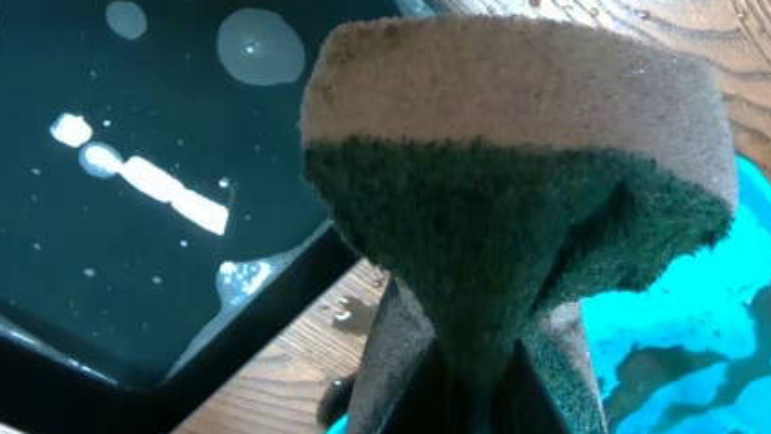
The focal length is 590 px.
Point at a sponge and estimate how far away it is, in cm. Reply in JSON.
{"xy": [518, 139], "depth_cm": 6.5}
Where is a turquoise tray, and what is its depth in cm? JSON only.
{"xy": [753, 361], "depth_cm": 37.3}
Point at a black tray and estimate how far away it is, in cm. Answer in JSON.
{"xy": [84, 303], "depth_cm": 28.0}
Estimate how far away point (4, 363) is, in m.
0.275
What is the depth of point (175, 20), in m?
0.228
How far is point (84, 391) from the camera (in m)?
0.293
